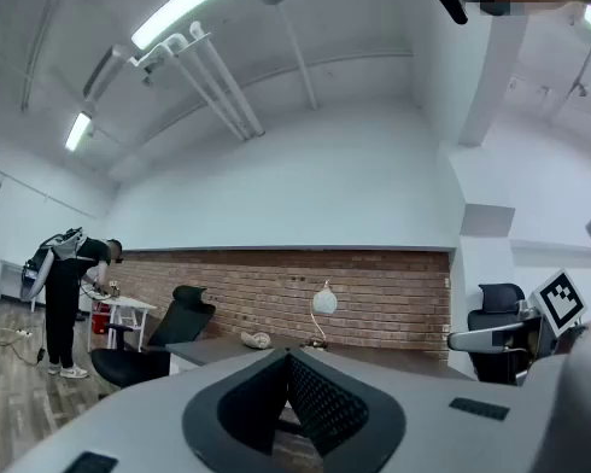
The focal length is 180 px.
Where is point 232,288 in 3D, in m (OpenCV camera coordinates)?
(-0.572, 0.470, 1.532)

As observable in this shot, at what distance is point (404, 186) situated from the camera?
4.157 feet

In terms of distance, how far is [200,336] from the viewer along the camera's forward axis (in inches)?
56.79

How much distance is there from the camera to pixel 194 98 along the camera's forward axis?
1910 mm

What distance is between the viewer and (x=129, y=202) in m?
2.796

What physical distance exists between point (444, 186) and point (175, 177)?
3.168 metres

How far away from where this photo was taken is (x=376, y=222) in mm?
1235

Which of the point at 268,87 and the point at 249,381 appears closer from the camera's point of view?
the point at 249,381

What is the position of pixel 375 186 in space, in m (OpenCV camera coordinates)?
(0.615, -0.392, 1.337)

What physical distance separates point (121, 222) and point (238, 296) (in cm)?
318.8

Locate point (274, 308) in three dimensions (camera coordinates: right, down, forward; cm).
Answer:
(-16.5, 56.8, 135.4)

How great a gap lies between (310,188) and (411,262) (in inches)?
38.16

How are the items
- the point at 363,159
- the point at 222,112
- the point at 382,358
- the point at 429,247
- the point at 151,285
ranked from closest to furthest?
the point at 382,358 → the point at 429,247 → the point at 363,159 → the point at 222,112 → the point at 151,285

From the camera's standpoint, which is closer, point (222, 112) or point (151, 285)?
point (222, 112)

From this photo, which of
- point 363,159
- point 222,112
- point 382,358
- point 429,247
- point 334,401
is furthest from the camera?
point 222,112

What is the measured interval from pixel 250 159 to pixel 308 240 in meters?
1.193

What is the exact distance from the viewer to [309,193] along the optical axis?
1492 mm

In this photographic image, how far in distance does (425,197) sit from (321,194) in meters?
0.789

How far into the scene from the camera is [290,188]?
5.166 ft

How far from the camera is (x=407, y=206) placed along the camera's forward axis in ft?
3.962

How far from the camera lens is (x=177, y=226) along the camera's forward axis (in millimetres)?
1920

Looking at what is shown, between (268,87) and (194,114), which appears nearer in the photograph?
(268,87)

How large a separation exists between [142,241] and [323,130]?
2715mm
